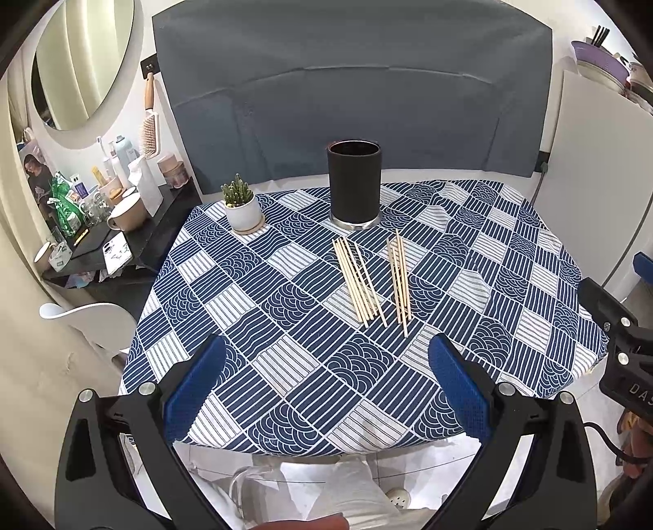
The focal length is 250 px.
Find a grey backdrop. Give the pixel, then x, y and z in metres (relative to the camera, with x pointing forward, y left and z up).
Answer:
(351, 81), at (0.492, -0.063, 0.452)

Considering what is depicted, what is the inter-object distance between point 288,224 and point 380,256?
218 millimetres

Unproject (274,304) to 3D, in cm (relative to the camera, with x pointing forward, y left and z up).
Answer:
(40.3, 8.5, -6.4)

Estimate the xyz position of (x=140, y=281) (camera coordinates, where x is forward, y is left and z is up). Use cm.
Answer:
(54.3, 50.2, -4.3)

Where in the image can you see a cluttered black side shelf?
(102, 240)

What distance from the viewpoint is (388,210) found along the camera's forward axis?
0.556m

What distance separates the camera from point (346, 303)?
0.395 meters

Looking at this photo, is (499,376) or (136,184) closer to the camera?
(499,376)

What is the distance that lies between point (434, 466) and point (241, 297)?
961 mm

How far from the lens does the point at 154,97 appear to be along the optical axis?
457mm

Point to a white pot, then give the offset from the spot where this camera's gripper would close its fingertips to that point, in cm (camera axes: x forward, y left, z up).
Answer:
(242, 210), offset (36.1, 17.2, 14.8)

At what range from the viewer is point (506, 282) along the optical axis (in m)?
0.385

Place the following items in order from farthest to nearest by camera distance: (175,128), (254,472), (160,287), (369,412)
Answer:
(254,472) > (175,128) > (160,287) > (369,412)

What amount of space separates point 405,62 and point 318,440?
0.771m

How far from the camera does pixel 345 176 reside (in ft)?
1.448

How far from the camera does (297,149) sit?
2.062 feet

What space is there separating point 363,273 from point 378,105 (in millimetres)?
443

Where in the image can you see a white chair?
(90, 318)

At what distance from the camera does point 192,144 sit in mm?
585

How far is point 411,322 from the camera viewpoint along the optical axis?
0.359 metres

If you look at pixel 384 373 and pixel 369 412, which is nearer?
pixel 369 412

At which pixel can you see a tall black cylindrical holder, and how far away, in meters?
(354, 185), 0.451 meters
